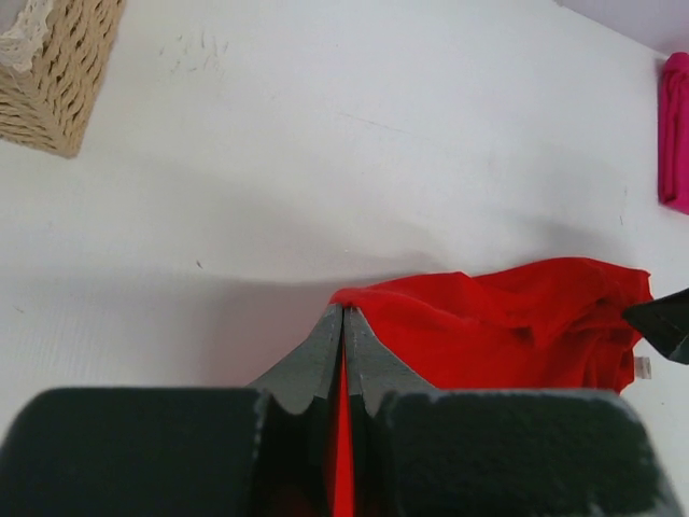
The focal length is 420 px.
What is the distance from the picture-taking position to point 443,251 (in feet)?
1.456

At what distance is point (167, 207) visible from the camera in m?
0.354

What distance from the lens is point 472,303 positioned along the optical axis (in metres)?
0.409

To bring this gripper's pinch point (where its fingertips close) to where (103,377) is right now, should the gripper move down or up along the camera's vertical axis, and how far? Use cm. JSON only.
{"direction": "down", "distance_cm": 6.8}

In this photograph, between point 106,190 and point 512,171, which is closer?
point 106,190

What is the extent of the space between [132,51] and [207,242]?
0.178 m

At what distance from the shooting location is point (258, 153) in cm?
38.8

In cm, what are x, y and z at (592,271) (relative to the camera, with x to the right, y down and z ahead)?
(27.3, 0.7, 46.5)

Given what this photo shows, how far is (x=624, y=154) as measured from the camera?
1.881ft

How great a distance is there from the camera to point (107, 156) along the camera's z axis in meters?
0.343

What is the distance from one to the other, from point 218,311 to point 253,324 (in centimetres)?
3.2

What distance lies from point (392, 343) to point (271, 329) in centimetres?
10.9

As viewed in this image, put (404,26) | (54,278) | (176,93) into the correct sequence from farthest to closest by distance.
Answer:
(404,26), (176,93), (54,278)

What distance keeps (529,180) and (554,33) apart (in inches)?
8.69

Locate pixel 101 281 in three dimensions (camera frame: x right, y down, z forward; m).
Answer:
(-0.192, 0.013, 0.328)

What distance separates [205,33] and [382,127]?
19.0 cm

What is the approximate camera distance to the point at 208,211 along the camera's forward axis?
0.365 meters

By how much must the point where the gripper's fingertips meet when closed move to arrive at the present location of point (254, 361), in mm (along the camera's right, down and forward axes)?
(-77, 65, 211)

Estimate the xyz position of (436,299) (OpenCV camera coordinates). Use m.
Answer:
(0.085, 0.033, 0.402)

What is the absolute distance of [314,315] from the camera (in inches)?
15.16

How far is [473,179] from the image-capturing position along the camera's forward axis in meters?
0.472

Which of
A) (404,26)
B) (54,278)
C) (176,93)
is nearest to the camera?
(54,278)

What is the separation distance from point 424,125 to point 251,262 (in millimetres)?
242

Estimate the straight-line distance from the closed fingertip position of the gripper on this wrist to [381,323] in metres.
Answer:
0.233

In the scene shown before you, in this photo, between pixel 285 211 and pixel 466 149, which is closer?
pixel 285 211

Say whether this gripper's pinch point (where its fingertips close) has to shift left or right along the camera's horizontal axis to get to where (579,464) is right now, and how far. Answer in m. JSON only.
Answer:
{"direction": "right", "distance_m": 0.018}

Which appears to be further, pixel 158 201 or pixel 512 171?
pixel 512 171
